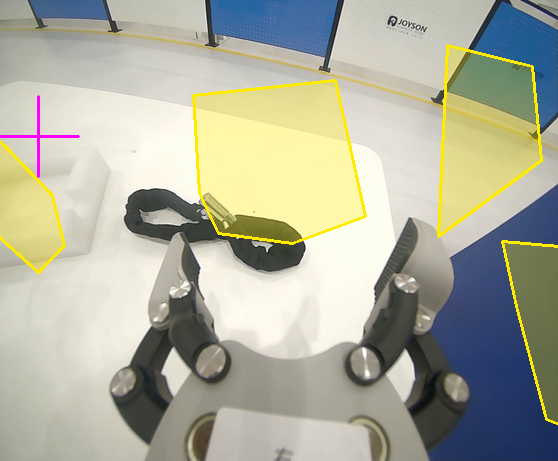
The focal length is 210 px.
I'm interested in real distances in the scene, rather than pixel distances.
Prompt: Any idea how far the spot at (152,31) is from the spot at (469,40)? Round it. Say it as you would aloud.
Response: twelve feet

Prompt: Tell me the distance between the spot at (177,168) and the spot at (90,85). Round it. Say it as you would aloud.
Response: eight feet

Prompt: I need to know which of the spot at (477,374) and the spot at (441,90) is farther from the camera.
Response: the spot at (441,90)

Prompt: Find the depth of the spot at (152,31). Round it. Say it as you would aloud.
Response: eight feet

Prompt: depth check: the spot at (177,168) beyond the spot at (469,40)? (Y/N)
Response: N

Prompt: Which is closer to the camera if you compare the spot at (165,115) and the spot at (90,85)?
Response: the spot at (165,115)

